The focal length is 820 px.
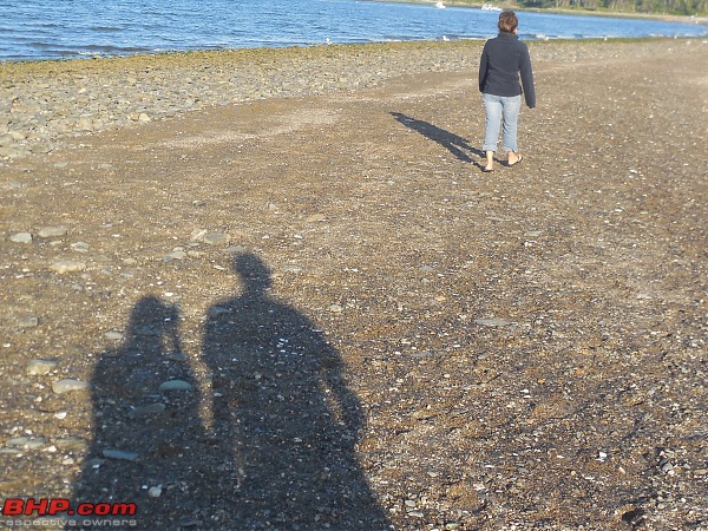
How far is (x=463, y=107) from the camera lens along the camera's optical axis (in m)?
19.6

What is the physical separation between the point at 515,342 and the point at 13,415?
3.69m

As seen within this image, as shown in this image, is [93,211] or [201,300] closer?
[201,300]

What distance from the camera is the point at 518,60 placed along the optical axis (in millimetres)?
11950

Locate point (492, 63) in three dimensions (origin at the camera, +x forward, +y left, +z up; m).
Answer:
(12.10, -2.07, 3.02)

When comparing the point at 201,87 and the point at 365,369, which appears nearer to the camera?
the point at 365,369

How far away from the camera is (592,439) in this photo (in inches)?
205

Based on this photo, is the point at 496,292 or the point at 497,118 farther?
the point at 497,118

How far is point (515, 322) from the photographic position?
6.93 metres

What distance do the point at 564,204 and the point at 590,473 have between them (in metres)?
6.64

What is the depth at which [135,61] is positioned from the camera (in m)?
25.8

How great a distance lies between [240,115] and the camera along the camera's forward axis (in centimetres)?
1651

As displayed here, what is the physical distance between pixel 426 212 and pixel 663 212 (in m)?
3.41

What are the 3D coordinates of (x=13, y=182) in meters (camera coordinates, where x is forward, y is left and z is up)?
(10.14, 4.15, 1.02)

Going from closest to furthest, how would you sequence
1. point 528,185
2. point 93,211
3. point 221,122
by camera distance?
point 93,211 < point 528,185 < point 221,122

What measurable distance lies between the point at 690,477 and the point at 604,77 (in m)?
26.9

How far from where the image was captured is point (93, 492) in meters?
4.27

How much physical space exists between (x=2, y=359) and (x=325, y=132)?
33.4 ft

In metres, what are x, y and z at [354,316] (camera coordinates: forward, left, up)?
(6.85, -0.01, -0.43)

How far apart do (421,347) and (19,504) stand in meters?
3.17

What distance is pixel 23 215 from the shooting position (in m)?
8.79

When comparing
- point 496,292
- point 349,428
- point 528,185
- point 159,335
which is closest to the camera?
point 349,428

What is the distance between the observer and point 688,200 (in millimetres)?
11725
